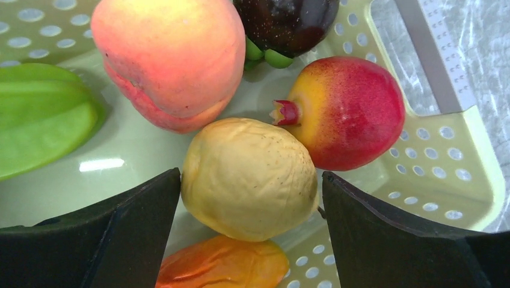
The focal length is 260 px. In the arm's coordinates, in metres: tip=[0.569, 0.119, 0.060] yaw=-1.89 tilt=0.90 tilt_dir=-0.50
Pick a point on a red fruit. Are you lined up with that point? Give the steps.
Red fruit: pixel (340, 112)
Where the gripper would land if it went straight down: (249, 175)
Offset right in the picture ≈ 0.047 m
Offset up in the picture ≈ 0.036 m
Picture right, in the arm's axes = (cos(yaw), sin(yaw)) = (cos(-1.89), sin(-1.89)) = (-0.314, -0.949)
Picture up, in the arm's axes = (-sin(yaw), cos(yaw)) = (0.949, -0.314)
Move = offset right × picture right + offset up × picture up = 0.047 × (-0.314, -0.949) + 0.036 × (0.949, -0.314) = (0.019, -0.056) m
New position = tip + move = (0.569, 0.119) + (0.019, -0.056) = (0.588, 0.063) m
Distance to move = √(0.019² + (-0.056)²) = 0.059 m
Lined up (within 0.02 m)? 0.059 ≥ 0.02, so no
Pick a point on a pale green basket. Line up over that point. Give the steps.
Pale green basket: pixel (436, 176)
Where the gripper would land if it went straight down: (249, 175)
Offset right in the picture ≈ 0.131 m
Offset up in the picture ≈ -0.004 m
Picture right, in the arm's axes = (cos(yaw), sin(yaw)) = (cos(-1.89), sin(-1.89)) = (-0.314, -0.949)
Picture up, in the arm's axes = (-sin(yaw), cos(yaw)) = (0.949, -0.314)
Move = offset right × picture right + offset up × picture up = 0.131 × (-0.314, -0.949) + (-0.004) × (0.949, -0.314) = (-0.045, -0.123) m
New position = tip + move = (0.569, 0.119) + (-0.045, -0.123) = (0.524, -0.004) m
Distance to move = √((-0.045)² + (-0.123)²) = 0.131 m
Lined up before moving (within 0.02 m)? 0.131 ≥ 0.02, so no
